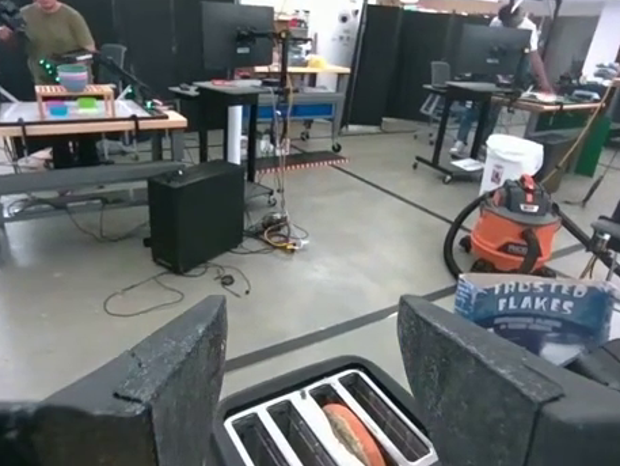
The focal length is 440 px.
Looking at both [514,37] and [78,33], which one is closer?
[78,33]

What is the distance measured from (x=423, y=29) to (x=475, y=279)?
240.05 inches

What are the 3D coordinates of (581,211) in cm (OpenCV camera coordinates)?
(254.5, -20.3, 434.0)

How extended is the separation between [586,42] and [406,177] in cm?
275.2

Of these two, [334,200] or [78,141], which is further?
[334,200]

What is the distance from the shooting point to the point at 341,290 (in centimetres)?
270.2

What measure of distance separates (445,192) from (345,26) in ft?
9.024

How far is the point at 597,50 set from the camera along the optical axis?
540.2cm

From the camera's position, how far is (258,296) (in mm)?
2533

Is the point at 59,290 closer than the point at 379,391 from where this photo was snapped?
No

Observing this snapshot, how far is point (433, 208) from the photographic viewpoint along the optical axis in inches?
160.55

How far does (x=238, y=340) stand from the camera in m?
2.174

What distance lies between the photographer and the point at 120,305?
232.7 cm

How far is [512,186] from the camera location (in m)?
3.016

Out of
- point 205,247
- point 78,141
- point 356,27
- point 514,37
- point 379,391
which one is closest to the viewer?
point 379,391

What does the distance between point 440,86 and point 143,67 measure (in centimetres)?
324.9

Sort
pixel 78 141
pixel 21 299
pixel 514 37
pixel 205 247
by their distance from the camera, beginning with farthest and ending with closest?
1. pixel 514 37
2. pixel 78 141
3. pixel 205 247
4. pixel 21 299

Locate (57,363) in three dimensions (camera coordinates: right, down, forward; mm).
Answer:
(-1149, 593, 1893)

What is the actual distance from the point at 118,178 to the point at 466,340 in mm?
2913

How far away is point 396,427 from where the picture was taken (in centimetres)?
50.6

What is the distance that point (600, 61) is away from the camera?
17.786ft

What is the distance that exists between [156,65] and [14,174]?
172.0 centimetres

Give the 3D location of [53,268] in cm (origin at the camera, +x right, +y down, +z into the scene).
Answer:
(-158.9, 21.9, 258.3)
